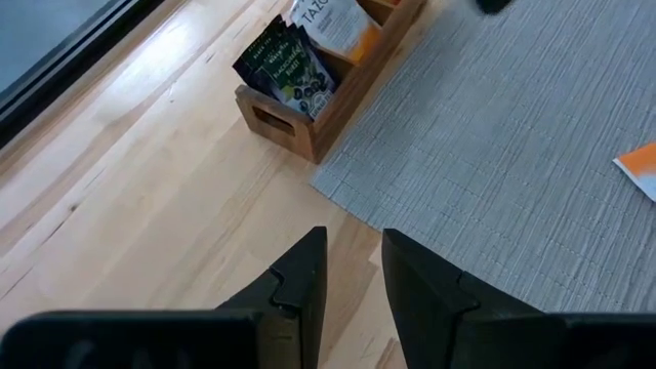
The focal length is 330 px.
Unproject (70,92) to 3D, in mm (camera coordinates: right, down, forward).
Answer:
(-275, -100, 347)

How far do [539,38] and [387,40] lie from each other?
0.18 meters

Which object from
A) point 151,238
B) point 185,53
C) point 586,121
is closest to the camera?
point 151,238

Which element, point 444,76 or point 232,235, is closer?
point 232,235

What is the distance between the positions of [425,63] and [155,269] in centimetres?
33.4

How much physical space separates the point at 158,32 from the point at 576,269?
48.6cm

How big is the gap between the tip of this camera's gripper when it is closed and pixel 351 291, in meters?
0.17

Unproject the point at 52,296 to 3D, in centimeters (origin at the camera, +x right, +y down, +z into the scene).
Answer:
(-22.7, 9.0, 26.9)

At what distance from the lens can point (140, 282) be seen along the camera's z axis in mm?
273

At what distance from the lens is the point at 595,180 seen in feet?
1.00

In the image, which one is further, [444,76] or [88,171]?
[444,76]

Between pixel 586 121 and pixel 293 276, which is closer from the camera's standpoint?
pixel 293 276

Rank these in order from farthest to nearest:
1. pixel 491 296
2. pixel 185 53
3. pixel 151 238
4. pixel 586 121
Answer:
pixel 185 53 → pixel 586 121 → pixel 151 238 → pixel 491 296

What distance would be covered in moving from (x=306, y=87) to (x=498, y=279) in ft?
0.74

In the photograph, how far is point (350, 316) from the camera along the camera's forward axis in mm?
262

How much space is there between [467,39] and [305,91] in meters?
0.21

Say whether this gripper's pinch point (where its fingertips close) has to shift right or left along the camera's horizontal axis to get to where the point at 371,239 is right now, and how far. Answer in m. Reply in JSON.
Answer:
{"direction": "right", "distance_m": 0.025}

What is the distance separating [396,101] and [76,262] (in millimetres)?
327

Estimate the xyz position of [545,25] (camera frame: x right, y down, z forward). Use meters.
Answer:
(0.250, -0.188, 0.380)

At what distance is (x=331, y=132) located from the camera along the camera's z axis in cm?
30.2

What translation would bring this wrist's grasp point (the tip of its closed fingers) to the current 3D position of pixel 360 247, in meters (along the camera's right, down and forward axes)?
(0.016, 0.032, 0.173)

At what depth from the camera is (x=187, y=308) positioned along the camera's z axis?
0.27 metres

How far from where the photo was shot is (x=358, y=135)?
1.061ft

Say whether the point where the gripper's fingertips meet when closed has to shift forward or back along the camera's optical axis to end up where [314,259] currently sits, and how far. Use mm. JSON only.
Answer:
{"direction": "back", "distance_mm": 30}

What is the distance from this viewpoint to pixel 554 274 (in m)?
0.27

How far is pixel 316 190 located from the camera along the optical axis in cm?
30.3

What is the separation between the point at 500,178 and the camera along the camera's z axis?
1.005 ft
